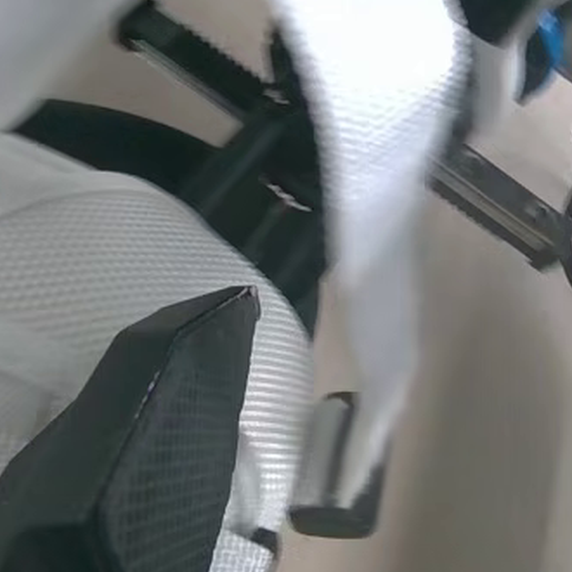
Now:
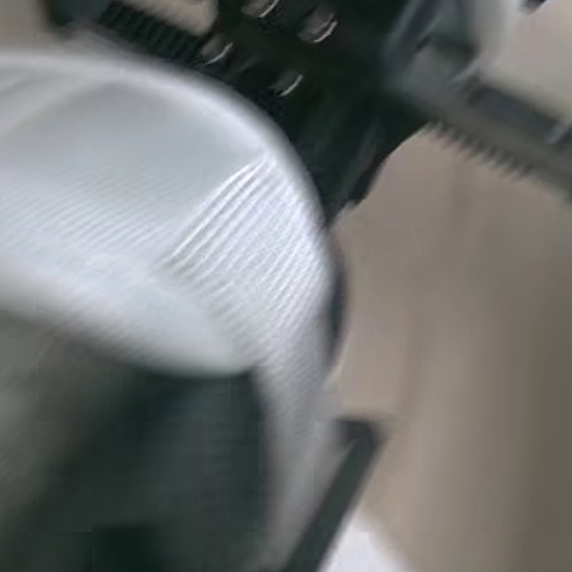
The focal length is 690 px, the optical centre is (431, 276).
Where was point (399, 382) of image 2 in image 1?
[349, 389]
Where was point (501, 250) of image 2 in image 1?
[445, 289]
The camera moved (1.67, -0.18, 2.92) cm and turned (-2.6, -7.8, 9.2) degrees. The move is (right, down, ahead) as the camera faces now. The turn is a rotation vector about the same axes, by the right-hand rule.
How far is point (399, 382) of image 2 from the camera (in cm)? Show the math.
In image 1: (349, 389)
Lens distortion: small
With the camera's turn undone = (349, 389) rotated by (2.6, 7.8, -9.2) degrees = (460, 361)
Shift in x = 460 - 399 = 61 px
Pixels from centre = 460 - 431 = 29 px
Depth = (focal length * move right - pixels from centre * move ahead) / shift = (690 * 1.67 - 29 * 2.92) / 61 = (1152.3 - 84.68) / 61 = 1067.62 / 61 = 17.5 cm
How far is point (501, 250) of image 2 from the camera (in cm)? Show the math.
In image 1: (445, 289)
Lens distortion: small
With the camera's turn undone = (445, 289) rotated by (2.6, 7.8, -9.2) degrees = (539, 248)
Shift in x = 539 - 501 = 38 px
Pixels from centre = 539 - 431 = 108 px
Depth = (focal length * move right - pixels from centre * move ahead) / shift = (690 * 1.67 - 108 * 2.92) / 38 = (1152.3 - 315.36) / 38 = 836.94 / 38 = 22.0 cm
